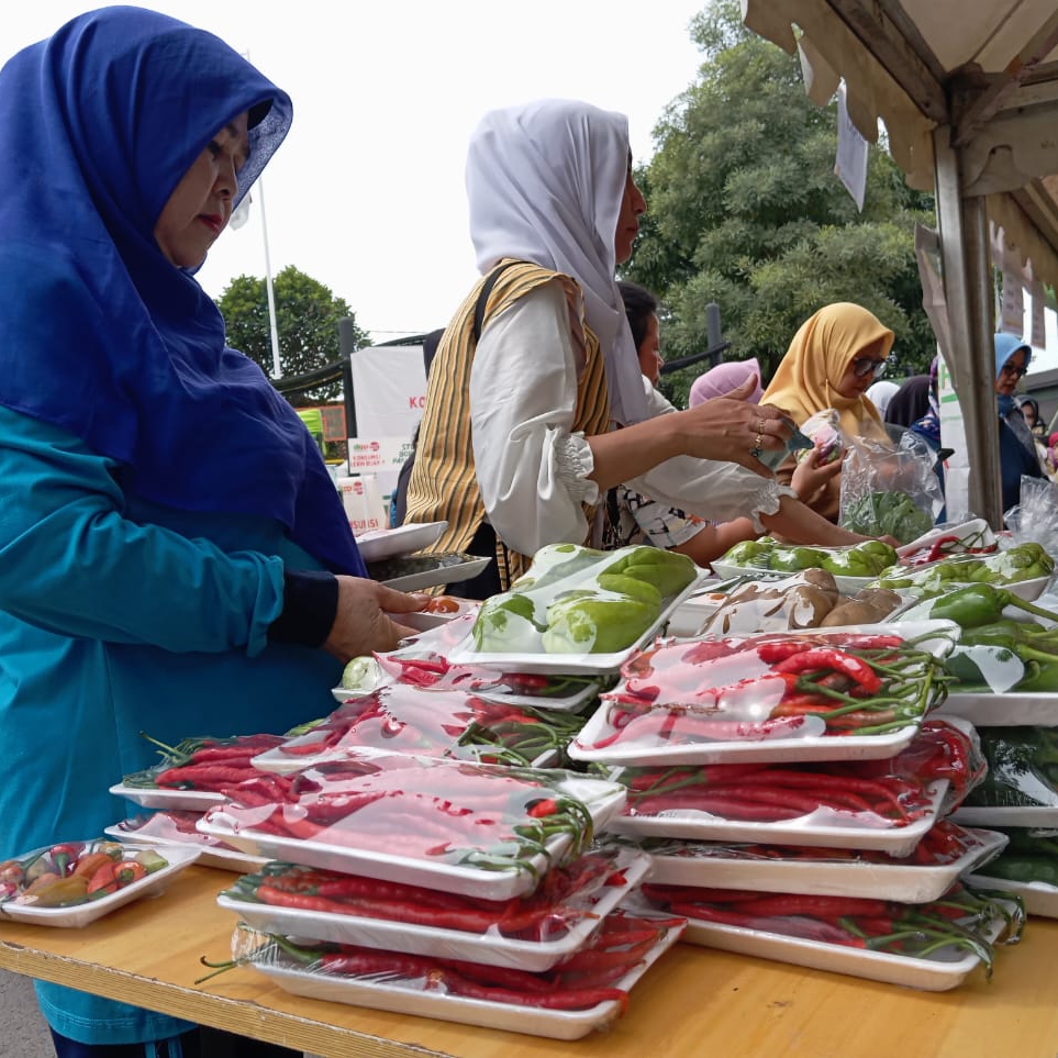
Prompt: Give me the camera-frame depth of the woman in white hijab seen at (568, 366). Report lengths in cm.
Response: Somewhere near 186.5 cm.

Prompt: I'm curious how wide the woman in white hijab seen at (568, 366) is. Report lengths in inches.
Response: About 17.4 in across.

